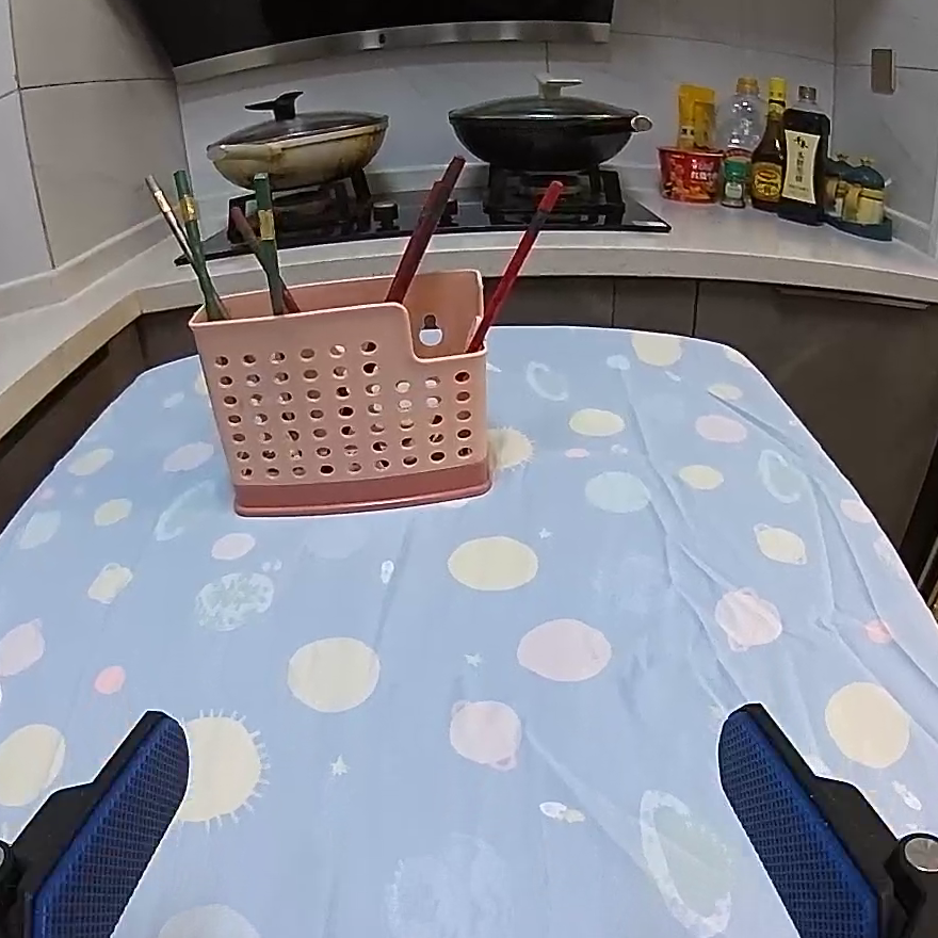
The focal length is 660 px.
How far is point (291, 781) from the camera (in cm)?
28.7
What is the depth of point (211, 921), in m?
0.229
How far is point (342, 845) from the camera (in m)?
0.260
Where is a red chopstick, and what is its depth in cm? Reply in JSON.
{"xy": [548, 199], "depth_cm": 37.4}
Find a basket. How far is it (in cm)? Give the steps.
Pixel: (335, 402)
Edges: (213, 409), (485, 382)
Size in the image = √((485 − 213)² + (409 − 382)²) = 273 px
True size ≈ 18.0 cm
Distance = focal length × true size ÷ size in the image = 660 × 18.0 ÷ 273 = 43.5 cm
